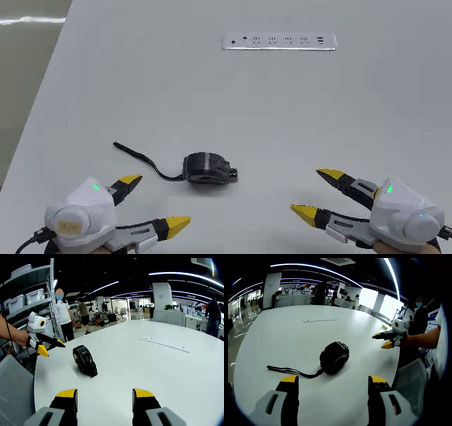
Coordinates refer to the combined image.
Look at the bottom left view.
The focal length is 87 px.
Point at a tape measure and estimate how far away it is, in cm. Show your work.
Pixel: (84, 359)
Edges: (77, 346), (91, 376)
Size in pixels = sqrt((91 - 77)^2 + (376 - 346)^2) = 33 px
True size: about 10.6 cm
Depth = focal length * true size / size in pixels = 87 * 10.6 / 33 = 27.9 cm
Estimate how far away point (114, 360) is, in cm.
32.5
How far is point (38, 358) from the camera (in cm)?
45.1
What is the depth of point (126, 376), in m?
0.241
